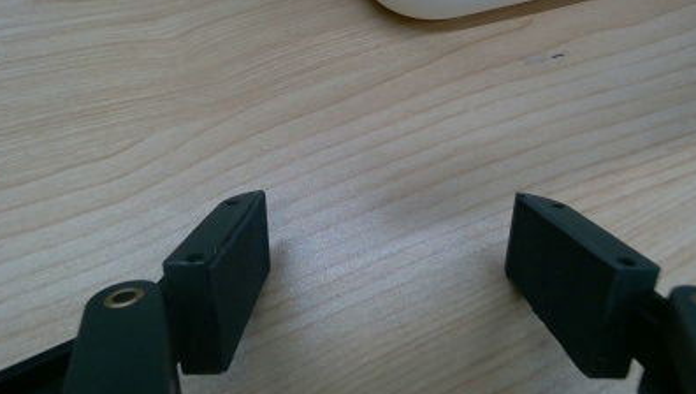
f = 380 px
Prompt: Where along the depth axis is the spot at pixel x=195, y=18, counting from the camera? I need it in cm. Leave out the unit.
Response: 15.8

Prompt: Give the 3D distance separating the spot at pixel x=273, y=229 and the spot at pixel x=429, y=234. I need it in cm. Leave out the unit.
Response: 4.5

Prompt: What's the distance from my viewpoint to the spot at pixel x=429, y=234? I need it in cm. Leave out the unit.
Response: 11.0

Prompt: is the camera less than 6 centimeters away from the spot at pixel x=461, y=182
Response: Nope

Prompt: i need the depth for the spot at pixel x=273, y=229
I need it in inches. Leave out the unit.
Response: 4.4

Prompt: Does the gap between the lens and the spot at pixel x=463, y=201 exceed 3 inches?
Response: Yep

